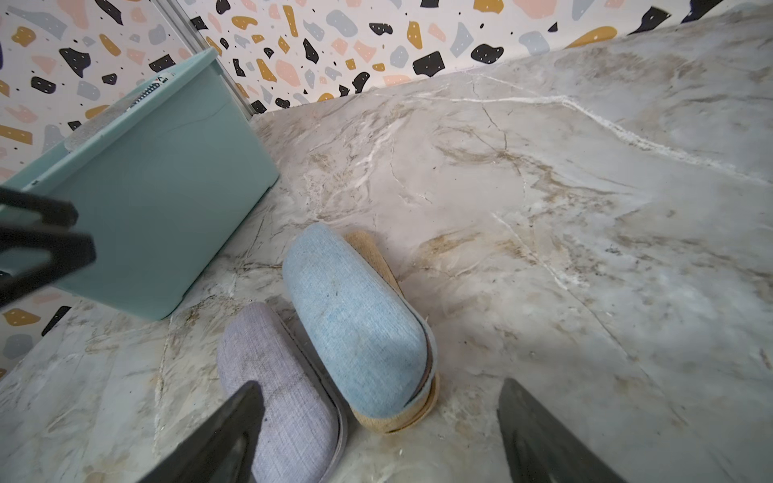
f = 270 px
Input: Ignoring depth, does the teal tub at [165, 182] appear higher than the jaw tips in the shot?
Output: Yes
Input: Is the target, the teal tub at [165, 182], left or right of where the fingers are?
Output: Left
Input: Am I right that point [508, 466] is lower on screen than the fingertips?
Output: Yes
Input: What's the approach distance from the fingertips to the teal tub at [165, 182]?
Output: 24.2 centimeters
